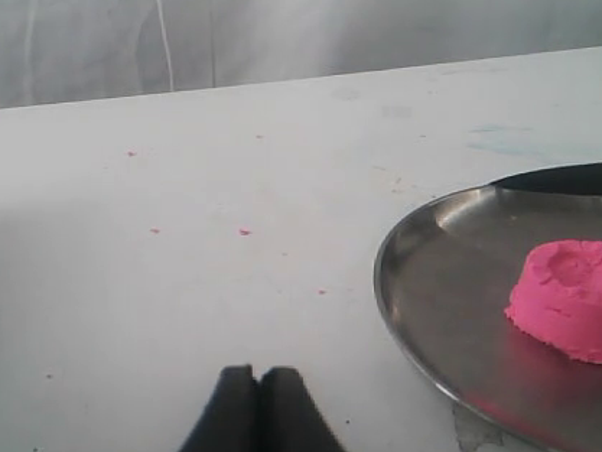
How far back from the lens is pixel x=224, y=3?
About 738 mm.
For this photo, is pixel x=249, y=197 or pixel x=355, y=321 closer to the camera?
Pixel x=355, y=321.
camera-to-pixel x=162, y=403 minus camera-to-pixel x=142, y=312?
About -62 mm.
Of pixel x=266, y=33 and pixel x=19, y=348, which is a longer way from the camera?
Pixel x=266, y=33.
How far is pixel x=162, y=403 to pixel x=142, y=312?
About 76 mm.
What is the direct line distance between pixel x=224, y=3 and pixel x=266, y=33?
About 55 mm.
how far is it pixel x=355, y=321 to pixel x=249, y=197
About 160 mm.
